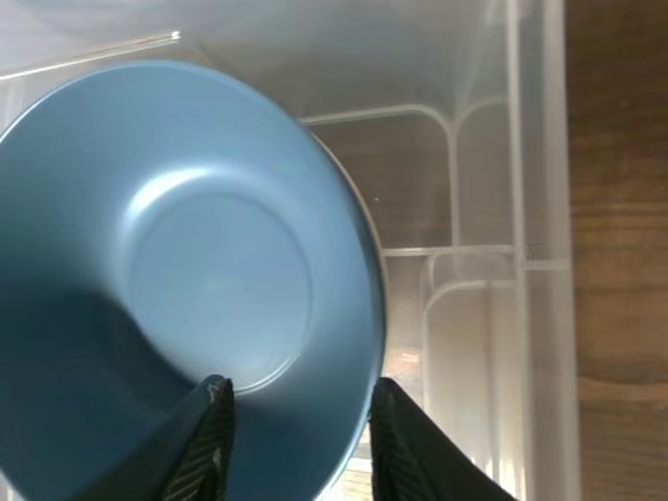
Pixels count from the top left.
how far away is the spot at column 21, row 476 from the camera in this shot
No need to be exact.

16 cm

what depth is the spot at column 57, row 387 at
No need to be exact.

18 cm

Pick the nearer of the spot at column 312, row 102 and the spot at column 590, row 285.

the spot at column 590, row 285

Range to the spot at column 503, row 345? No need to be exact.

21 cm

